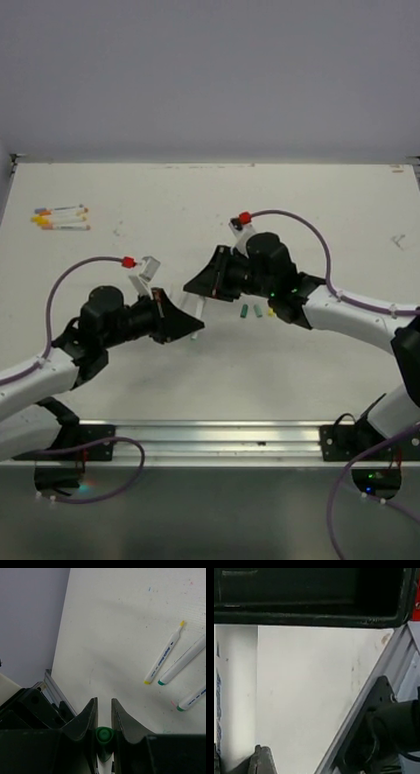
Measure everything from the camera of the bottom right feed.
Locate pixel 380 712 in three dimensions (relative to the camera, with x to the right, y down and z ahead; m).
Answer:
(0.076, 0.051, 0.504)

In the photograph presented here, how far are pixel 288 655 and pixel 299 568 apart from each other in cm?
32.2

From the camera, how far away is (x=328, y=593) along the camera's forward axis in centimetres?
11.3

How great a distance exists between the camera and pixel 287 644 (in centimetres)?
43.0

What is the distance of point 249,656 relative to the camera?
0.117 m

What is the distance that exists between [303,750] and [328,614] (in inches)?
12.49

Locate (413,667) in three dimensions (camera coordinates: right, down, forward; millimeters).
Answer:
(168, -5, 748)

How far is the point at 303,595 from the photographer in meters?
0.110

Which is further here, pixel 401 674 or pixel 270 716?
pixel 401 674

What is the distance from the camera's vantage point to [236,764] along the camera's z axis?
0.380 ft

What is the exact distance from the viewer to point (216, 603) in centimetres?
9.9

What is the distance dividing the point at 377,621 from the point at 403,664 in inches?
24.05

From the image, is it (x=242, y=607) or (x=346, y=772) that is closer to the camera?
(x=242, y=607)

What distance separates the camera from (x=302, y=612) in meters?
0.106

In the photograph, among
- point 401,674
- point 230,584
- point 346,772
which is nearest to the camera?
point 230,584

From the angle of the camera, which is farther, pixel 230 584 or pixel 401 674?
pixel 401 674

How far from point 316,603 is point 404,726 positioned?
0.389 metres

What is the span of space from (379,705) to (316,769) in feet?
0.559

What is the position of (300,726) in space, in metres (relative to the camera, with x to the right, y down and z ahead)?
(-0.018, 0.056, 0.415)

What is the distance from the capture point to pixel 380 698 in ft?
1.884

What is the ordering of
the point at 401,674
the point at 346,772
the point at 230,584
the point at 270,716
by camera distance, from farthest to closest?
the point at 401,674, the point at 346,772, the point at 270,716, the point at 230,584

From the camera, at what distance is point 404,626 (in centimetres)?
76.3
